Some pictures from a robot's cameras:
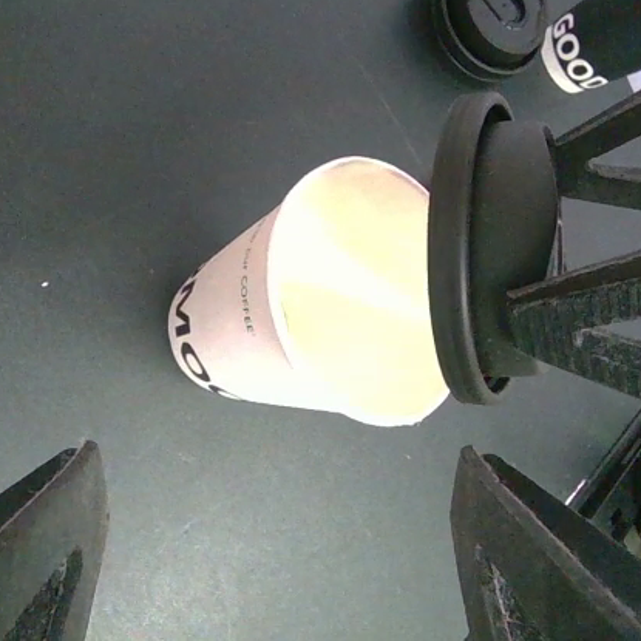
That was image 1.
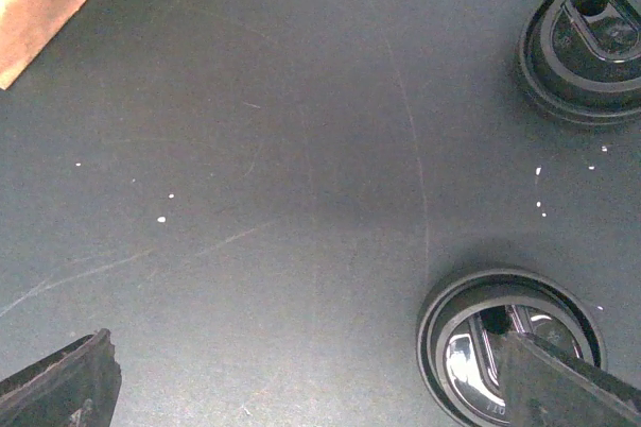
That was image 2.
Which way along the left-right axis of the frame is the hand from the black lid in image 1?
Left.
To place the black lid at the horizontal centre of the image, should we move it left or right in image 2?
Left.
